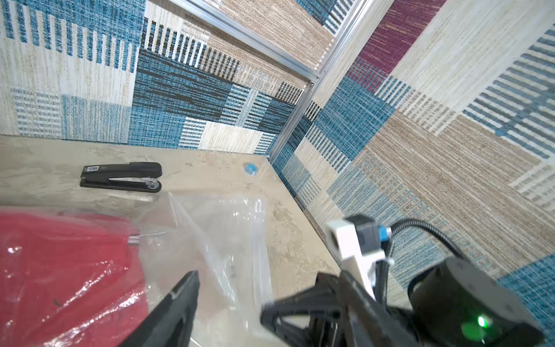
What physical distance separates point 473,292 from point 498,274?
42.9cm

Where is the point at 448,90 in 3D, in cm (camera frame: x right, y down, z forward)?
(45.2, -18.5, 48.6)

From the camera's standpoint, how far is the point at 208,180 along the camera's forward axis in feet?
2.01

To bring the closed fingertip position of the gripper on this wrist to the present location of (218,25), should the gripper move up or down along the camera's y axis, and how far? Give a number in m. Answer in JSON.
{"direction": "up", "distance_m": 0.376}

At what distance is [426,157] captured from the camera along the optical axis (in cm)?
51.0

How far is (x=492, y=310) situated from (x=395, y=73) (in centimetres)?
60.4

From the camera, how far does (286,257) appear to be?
0.55m

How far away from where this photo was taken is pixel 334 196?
27.83 inches

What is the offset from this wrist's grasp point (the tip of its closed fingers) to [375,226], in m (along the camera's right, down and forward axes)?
(0.111, 0.006, 0.107)

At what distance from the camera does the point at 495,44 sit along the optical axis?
433 mm

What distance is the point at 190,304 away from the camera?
3.38 inches

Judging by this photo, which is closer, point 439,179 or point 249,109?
point 439,179

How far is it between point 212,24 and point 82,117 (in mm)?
380

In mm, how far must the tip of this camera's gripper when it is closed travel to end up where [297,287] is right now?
470

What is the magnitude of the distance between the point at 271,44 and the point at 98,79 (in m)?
0.44

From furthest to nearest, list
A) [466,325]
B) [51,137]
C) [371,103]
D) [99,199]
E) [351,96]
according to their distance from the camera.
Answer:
1. [351,96]
2. [371,103]
3. [51,137]
4. [99,199]
5. [466,325]

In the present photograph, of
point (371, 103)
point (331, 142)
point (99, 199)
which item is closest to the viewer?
point (99, 199)

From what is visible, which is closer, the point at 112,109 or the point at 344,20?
the point at 112,109

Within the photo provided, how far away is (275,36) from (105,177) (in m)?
0.57

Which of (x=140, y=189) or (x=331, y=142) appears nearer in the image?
(x=140, y=189)

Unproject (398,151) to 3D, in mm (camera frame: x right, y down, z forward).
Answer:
(376, -47, 558)

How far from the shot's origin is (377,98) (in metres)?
0.61

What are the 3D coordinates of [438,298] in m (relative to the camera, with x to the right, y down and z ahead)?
(0.152, 0.109, 0.174)

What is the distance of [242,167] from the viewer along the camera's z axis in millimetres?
754

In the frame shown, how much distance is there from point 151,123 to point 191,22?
0.911ft

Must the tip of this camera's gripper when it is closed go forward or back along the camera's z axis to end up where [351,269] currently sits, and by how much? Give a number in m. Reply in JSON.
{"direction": "forward", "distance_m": 0.098}

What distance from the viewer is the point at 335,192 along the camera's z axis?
27.75 inches
